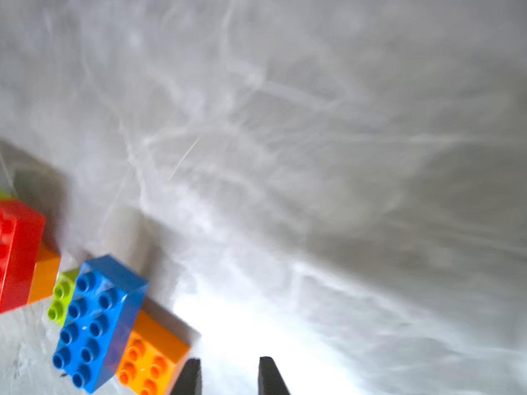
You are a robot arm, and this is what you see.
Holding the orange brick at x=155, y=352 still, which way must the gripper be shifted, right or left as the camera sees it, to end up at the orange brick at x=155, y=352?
left
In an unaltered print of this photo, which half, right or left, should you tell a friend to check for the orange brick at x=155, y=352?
left
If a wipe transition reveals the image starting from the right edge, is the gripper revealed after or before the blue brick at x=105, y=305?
before
